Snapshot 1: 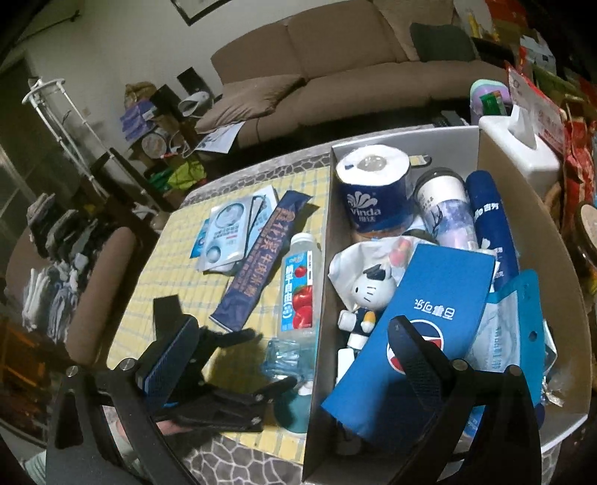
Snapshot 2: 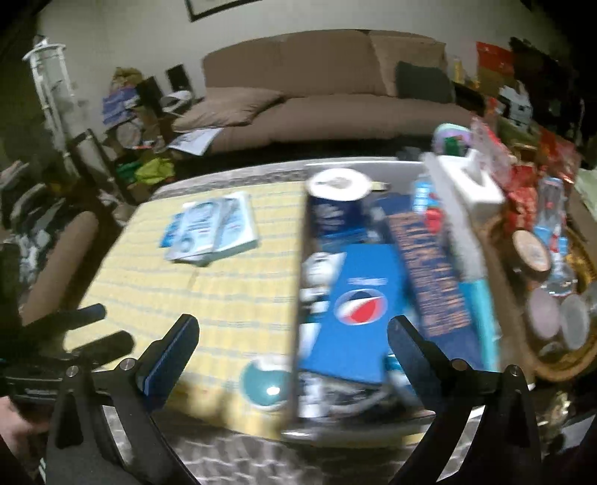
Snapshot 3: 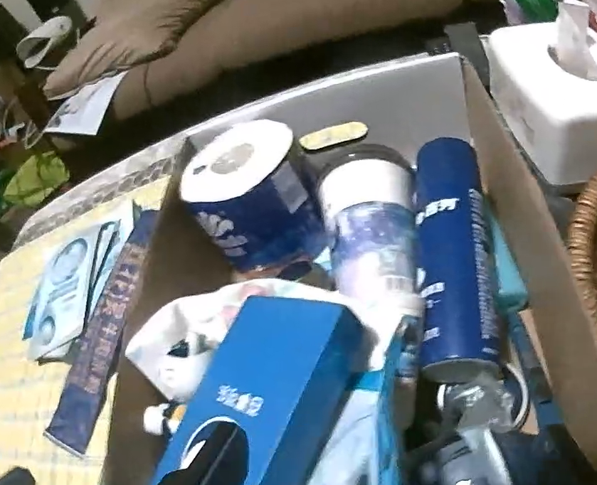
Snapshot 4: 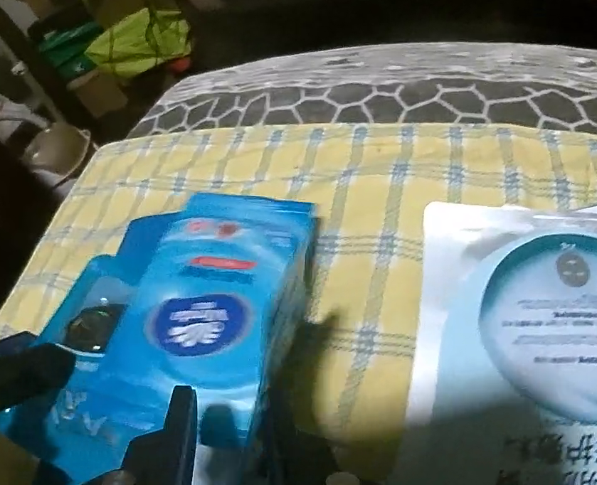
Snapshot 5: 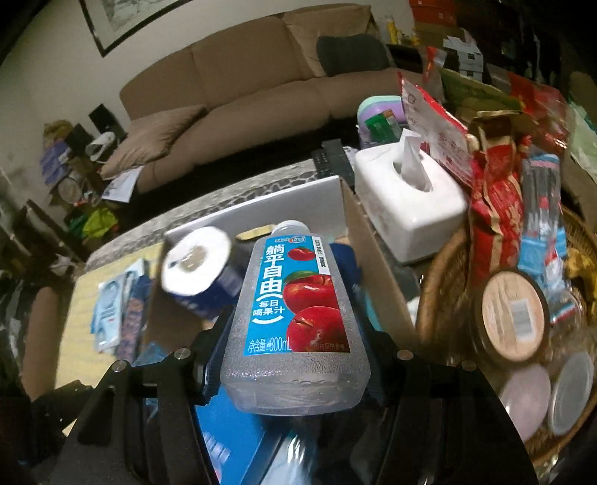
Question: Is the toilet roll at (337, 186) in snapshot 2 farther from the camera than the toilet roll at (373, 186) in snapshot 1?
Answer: yes

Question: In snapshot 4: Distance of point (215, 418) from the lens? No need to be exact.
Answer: roughly 126 millimetres

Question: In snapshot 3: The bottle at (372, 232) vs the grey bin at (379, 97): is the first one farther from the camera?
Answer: no

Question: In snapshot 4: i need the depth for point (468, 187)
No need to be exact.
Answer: roughly 206 millimetres

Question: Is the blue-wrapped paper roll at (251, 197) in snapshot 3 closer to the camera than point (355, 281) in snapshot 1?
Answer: no

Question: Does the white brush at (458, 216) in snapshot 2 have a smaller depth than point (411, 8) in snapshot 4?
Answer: yes

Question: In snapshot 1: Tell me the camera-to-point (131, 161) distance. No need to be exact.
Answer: roughly 1579 millimetres

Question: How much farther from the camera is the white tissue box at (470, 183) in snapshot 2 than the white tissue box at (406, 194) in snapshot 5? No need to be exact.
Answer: 89 millimetres

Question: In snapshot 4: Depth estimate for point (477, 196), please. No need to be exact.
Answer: roughly 200 millimetres

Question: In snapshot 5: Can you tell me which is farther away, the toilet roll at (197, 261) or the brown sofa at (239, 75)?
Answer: the brown sofa

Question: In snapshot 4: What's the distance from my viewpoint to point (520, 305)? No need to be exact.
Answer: roughly 133 millimetres

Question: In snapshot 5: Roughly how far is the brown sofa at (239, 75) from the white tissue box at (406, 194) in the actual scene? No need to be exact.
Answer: roughly 1335 millimetres

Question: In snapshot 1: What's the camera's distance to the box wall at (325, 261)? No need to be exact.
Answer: roughly 206 millimetres

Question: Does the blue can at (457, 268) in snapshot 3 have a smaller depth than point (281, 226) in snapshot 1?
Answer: yes

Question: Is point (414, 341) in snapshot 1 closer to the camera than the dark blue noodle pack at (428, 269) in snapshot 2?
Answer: yes

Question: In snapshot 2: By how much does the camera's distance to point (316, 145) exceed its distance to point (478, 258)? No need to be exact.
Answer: roughly 835 millimetres

